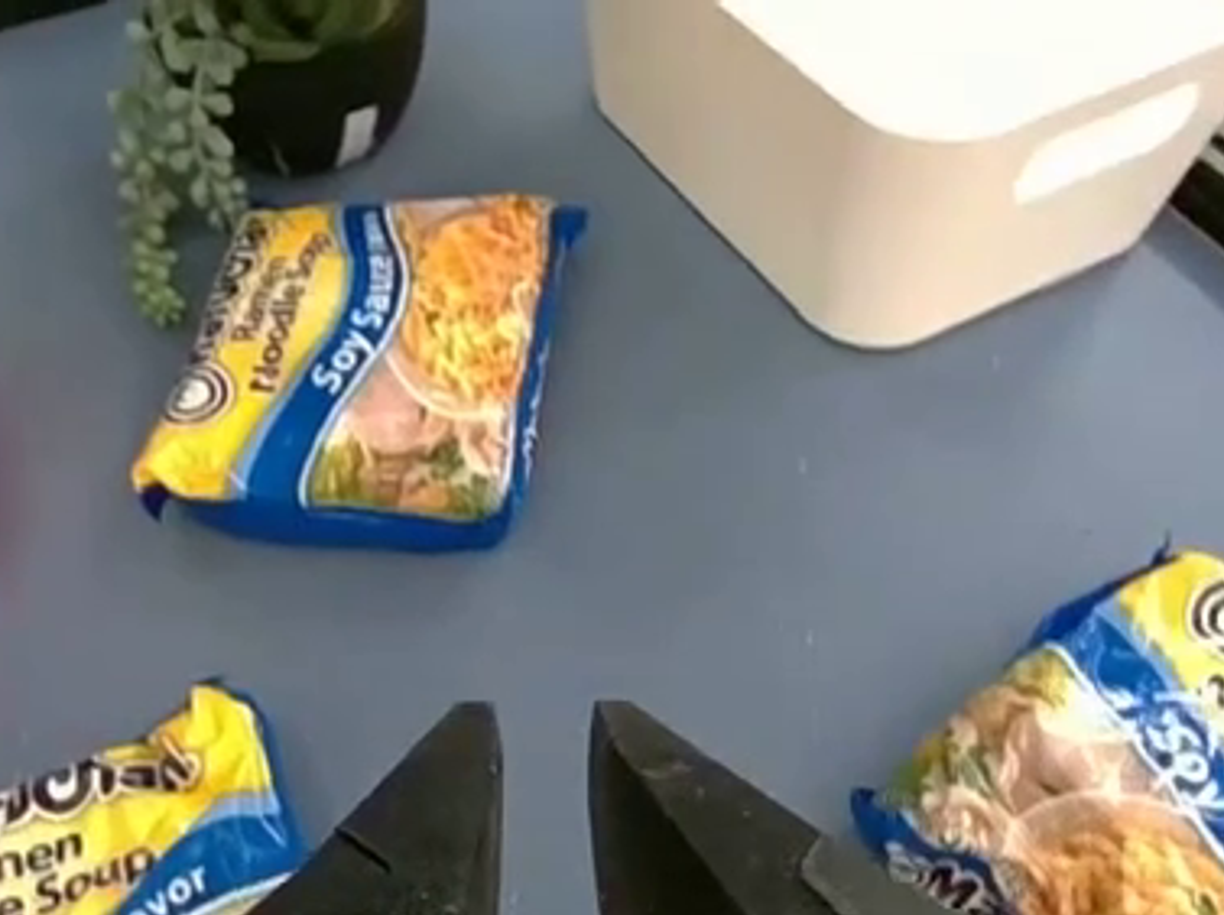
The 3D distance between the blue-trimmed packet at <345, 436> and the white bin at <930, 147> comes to 16.3 centimeters.
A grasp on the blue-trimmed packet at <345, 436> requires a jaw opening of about 10.2 centimeters.
